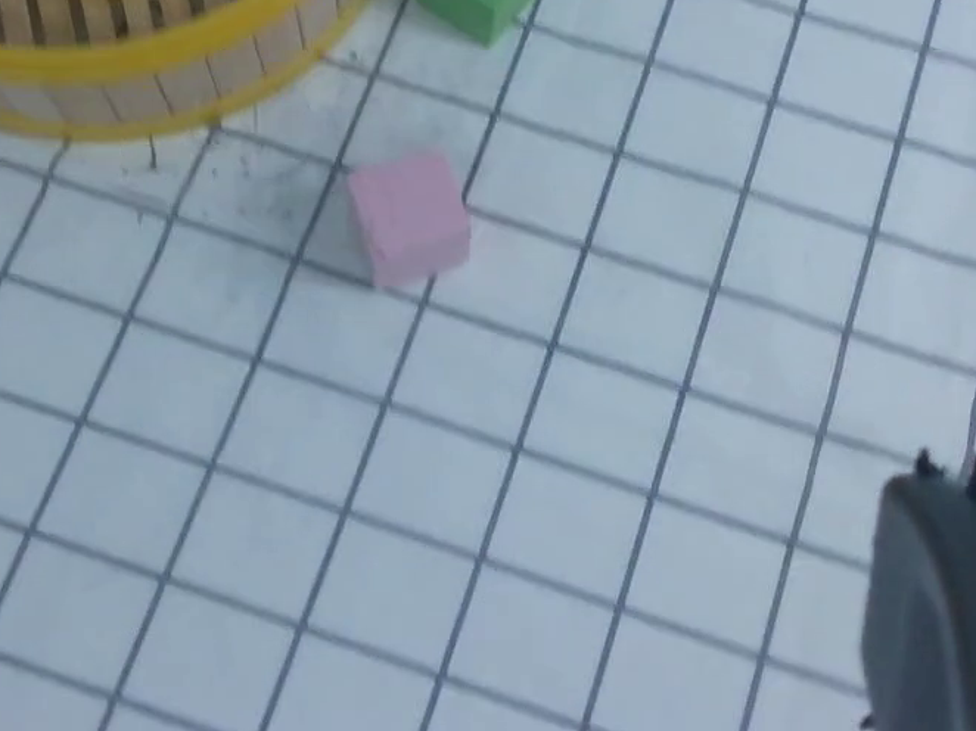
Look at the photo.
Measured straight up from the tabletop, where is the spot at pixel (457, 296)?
0 mm.
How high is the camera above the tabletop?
451 mm.
